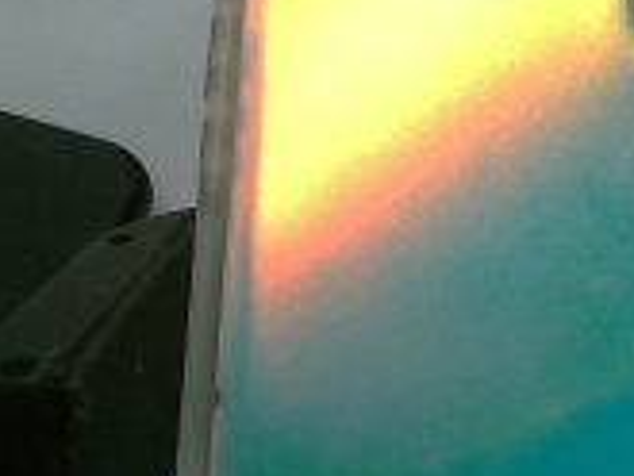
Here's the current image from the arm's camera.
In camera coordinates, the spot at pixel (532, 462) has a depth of 3.0 inches.
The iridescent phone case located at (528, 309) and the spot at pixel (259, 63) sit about 1.5 inches from each other.
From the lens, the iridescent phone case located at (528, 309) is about 3.1 inches away.
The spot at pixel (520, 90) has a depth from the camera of 3.3 inches.
